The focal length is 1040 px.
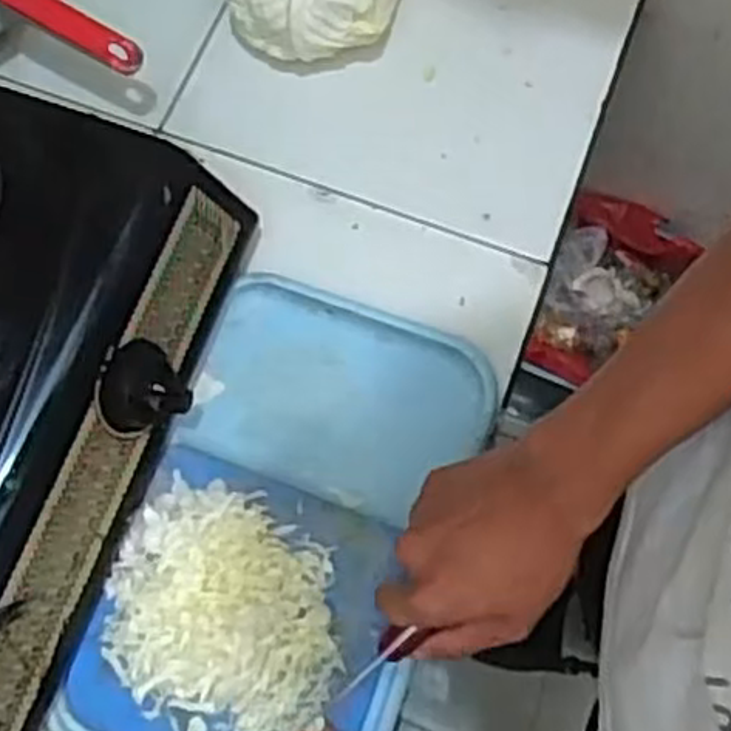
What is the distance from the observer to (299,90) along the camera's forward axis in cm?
75.8

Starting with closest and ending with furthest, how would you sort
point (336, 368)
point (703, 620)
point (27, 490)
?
point (703, 620) < point (27, 490) < point (336, 368)

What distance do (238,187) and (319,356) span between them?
146 mm

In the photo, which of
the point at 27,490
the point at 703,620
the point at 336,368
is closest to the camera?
the point at 703,620

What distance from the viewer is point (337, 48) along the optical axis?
722 millimetres

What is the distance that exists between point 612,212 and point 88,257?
0.77m

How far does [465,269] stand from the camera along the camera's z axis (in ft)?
2.37

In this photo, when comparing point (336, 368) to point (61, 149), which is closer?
point (61, 149)

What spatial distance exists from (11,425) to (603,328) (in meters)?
0.81

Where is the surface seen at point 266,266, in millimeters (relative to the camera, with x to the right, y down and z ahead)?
(-68, -70, 712)

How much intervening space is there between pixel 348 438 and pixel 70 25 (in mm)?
337

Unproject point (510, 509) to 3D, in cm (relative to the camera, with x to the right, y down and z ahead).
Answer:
(7.2, 6.9, 53.7)

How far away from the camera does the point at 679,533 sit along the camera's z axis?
509 mm

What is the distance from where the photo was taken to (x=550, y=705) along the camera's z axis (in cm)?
141.3

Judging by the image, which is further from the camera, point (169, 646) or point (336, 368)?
point (336, 368)

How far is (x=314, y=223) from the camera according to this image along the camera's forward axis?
2.396 ft

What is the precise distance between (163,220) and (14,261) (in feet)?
0.29

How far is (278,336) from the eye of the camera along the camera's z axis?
0.70 metres

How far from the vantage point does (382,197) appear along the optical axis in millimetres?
740

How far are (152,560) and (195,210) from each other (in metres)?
0.21

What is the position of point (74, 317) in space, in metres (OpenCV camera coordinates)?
(-0.168, -0.029, 0.602)

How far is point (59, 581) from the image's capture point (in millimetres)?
603
